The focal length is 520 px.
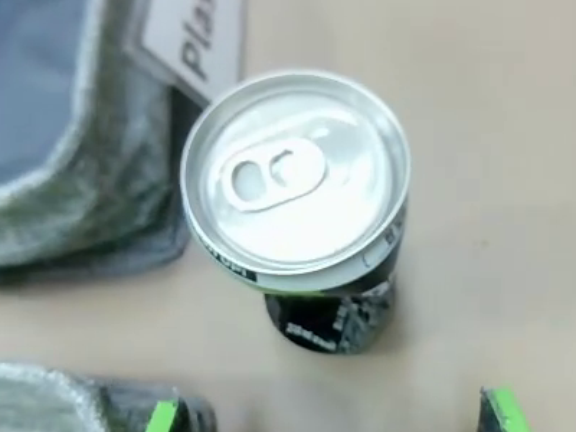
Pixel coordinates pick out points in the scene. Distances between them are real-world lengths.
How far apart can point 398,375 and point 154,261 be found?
128 millimetres

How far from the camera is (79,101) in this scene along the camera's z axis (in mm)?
168

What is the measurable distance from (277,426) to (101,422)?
93 mm

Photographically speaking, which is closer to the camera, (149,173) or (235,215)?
(235,215)

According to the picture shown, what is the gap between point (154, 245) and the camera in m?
0.250

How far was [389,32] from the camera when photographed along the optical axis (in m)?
0.286

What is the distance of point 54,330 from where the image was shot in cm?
24.9

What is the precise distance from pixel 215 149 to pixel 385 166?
41 millimetres

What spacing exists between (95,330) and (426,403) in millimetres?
162

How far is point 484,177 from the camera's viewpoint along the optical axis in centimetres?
24.4

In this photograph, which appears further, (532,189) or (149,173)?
(532,189)

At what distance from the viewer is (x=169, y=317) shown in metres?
0.242

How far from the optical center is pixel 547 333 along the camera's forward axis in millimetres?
212

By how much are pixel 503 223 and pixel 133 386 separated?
0.622 ft

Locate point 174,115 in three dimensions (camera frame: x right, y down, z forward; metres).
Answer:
(-0.052, -0.046, 0.236)

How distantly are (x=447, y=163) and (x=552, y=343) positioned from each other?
100mm

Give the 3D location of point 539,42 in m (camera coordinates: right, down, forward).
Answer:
(0.144, -0.104, 0.270)

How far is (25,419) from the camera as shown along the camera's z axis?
0.217 m

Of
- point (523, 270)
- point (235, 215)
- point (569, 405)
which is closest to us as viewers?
point (235, 215)

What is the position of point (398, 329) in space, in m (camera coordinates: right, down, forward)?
(0.048, 0.050, 0.224)

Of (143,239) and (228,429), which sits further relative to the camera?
(143,239)

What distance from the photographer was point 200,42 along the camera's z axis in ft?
0.830

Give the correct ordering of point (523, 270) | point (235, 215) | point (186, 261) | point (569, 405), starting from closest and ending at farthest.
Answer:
1. point (235, 215)
2. point (569, 405)
3. point (523, 270)
4. point (186, 261)
